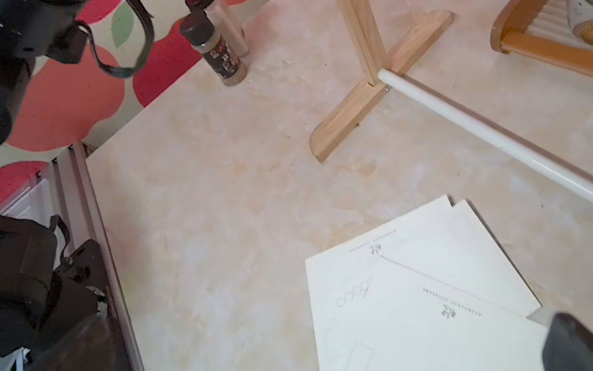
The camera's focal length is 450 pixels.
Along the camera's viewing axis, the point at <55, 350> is 9.3 centimetres out.
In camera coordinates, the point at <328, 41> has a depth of 58.1 centimetres.
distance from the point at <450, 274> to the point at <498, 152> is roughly 11.4 centimetres
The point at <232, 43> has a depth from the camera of 62.1 centimetres.
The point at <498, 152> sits 39.9 centimetres from the camera.
